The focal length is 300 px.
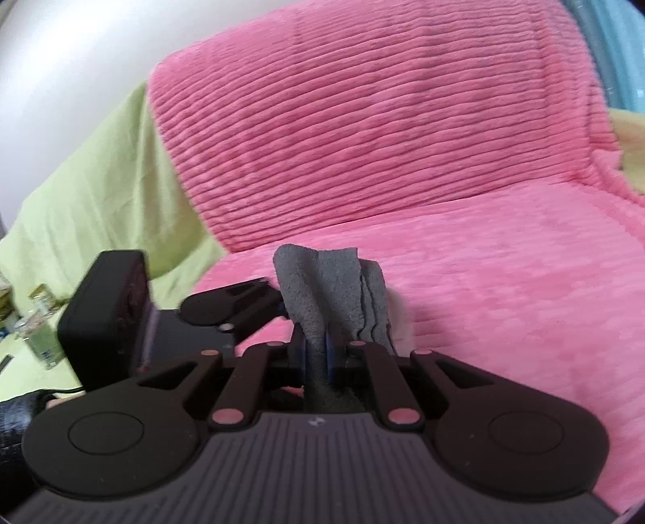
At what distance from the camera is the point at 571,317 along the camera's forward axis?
0.196 meters

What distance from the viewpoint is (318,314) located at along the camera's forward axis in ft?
0.402

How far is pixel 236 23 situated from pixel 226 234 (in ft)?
1.667

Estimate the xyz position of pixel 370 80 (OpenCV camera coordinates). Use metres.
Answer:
(0.083, -0.274, 0.403)

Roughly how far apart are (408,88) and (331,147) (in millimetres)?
160

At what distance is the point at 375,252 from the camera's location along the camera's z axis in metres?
0.423

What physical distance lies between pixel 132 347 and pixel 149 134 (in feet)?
1.817

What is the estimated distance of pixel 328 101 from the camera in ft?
1.394

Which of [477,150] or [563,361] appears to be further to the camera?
[477,150]

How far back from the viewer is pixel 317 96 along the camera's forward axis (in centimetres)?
42.3

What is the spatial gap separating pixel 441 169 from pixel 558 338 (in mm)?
339

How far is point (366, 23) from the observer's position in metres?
0.370

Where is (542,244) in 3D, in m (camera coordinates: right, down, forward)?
(0.286, -0.018, 0.303)

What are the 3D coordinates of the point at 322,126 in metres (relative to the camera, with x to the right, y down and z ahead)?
(0.010, -0.208, 0.445)

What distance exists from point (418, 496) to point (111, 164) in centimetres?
78.1

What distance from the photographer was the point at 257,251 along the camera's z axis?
56.7cm

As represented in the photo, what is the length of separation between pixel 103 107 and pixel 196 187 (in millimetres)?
506

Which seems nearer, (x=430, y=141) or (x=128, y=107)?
(x=430, y=141)

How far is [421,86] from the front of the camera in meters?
0.395

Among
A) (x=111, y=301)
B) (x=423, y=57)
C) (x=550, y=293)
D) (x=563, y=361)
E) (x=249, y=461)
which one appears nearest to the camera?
(x=249, y=461)

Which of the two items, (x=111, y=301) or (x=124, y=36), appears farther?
(x=124, y=36)

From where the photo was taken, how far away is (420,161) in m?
0.450

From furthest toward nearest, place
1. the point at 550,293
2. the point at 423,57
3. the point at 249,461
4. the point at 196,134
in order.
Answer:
1. the point at 196,134
2. the point at 423,57
3. the point at 550,293
4. the point at 249,461
